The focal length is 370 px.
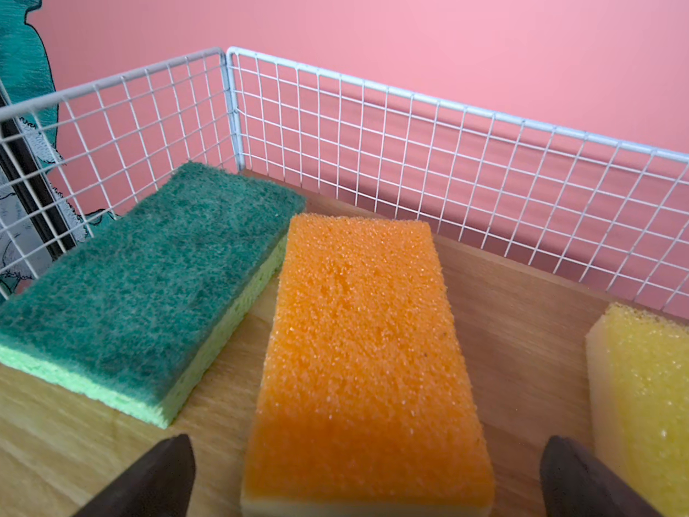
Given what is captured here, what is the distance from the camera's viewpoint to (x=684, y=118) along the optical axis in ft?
0.772

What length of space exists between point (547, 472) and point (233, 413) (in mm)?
96

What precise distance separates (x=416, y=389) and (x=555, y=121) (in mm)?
248

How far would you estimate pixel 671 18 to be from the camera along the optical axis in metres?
0.214

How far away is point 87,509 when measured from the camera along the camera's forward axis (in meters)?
0.073

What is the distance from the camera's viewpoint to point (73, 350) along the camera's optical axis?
0.400ft

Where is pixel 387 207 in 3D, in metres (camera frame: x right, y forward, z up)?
(0.045, 0.373, 0.048)

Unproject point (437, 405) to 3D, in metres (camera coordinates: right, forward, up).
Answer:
(0.028, 0.111, -0.041)

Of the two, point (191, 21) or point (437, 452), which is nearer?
point (437, 452)

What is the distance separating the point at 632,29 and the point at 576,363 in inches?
8.37

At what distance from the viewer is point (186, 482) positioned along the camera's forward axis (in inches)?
3.74

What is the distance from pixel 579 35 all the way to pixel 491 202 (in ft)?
0.426

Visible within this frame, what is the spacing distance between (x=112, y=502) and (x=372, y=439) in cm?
6.0

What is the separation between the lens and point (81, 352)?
0.121 meters

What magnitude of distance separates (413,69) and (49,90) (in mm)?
475

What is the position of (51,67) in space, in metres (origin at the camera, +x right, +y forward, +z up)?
(-0.352, 0.462, 0.216)

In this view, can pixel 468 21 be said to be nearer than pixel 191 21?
Yes

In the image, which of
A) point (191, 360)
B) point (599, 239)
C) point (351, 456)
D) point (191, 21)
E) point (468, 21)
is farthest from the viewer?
point (191, 21)

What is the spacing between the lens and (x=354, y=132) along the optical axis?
34.7cm

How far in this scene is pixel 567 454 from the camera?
0.269 ft

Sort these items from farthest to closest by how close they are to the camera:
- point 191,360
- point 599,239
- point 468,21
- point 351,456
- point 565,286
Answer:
point 599,239
point 468,21
point 565,286
point 191,360
point 351,456

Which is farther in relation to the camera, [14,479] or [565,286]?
[565,286]

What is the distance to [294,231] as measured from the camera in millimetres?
166
